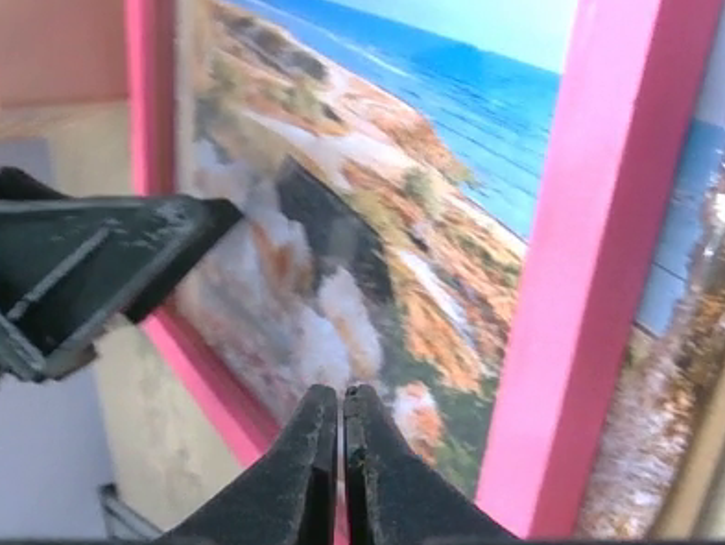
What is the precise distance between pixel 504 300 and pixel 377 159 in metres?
0.073

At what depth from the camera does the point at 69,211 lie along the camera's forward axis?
0.288 m

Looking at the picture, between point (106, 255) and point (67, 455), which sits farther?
point (67, 455)

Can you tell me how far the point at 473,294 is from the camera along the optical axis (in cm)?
24.5

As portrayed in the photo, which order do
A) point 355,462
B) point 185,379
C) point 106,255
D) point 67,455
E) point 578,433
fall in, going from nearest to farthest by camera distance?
point 355,462
point 578,433
point 106,255
point 185,379
point 67,455

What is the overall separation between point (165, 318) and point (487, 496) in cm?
29.4

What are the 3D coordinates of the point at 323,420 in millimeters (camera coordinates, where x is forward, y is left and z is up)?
(120, 6, -22)

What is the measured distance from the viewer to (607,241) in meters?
0.179

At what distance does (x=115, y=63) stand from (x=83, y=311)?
21.0 cm

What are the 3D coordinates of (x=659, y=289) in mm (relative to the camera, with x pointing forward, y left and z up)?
(188, -69, -4)

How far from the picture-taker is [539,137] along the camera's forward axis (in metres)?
0.212

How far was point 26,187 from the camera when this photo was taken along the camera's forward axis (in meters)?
0.377

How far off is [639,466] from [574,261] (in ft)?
0.191

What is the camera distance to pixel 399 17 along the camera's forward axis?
10.00 inches

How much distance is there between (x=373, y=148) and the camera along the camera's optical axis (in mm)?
278

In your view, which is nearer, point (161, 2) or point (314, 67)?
point (314, 67)

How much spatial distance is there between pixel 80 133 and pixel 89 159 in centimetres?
2.6

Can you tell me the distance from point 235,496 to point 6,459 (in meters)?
0.735

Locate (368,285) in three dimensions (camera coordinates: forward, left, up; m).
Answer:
(0.296, -0.002, -0.005)

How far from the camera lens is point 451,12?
233 millimetres

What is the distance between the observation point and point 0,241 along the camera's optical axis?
288 mm

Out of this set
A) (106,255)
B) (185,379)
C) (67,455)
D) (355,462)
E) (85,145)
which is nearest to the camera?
(355,462)

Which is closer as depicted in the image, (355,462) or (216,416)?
(355,462)
